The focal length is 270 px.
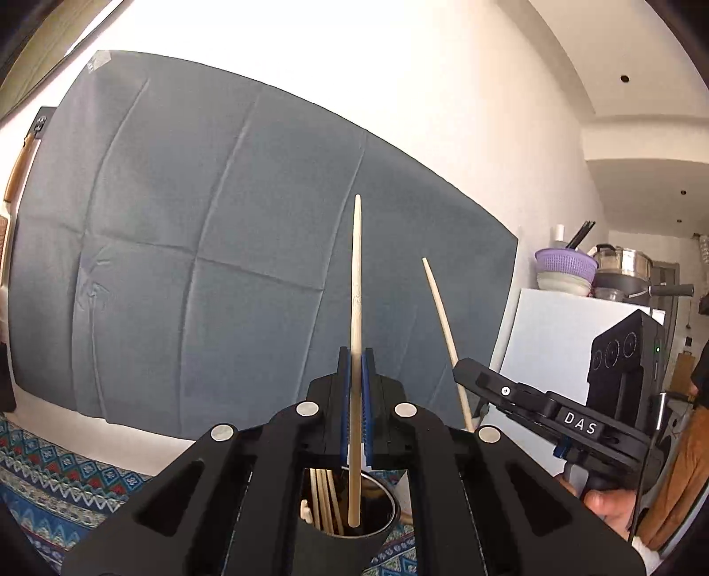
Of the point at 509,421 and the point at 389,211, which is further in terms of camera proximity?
the point at 509,421

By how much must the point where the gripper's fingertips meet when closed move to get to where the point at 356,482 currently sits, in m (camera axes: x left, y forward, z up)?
(-0.002, -0.030, -0.052)

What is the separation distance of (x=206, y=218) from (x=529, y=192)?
95.5 cm

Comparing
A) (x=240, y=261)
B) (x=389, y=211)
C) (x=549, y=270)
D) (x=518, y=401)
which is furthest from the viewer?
(x=549, y=270)

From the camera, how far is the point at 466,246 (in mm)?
607

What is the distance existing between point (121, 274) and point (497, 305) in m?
0.865

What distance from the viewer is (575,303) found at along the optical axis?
597mm

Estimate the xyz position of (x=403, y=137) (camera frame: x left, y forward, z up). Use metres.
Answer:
(-0.102, 0.483, 0.305)

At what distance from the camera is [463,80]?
559 millimetres

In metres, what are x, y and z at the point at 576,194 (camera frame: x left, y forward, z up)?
(-1.269, 1.095, 0.535)

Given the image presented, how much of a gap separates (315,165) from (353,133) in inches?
3.96

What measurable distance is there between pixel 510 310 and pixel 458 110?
1.997 ft

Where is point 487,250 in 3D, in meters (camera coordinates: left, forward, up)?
(-0.355, 0.655, 0.101)

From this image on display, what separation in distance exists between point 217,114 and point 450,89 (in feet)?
1.876

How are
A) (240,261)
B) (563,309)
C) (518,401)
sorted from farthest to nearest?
(563,309)
(240,261)
(518,401)

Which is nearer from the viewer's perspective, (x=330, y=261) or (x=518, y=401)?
(x=518, y=401)

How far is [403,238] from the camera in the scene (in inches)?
20.05

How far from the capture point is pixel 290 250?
1.328 feet

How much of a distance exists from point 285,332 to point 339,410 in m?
0.351

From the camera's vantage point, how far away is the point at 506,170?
26.75 inches

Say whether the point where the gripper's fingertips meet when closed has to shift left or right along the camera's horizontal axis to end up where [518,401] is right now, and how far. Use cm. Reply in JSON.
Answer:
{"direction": "right", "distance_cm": 9.9}

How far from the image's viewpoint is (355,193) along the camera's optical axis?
1.467 ft

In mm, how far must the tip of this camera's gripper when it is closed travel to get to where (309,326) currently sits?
312

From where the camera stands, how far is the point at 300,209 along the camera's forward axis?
0.404 meters

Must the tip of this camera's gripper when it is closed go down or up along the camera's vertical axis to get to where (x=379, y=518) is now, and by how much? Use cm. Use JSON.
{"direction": "down", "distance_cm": 17.6}

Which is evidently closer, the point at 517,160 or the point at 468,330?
the point at 468,330

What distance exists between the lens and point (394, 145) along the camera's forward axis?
0.474 metres
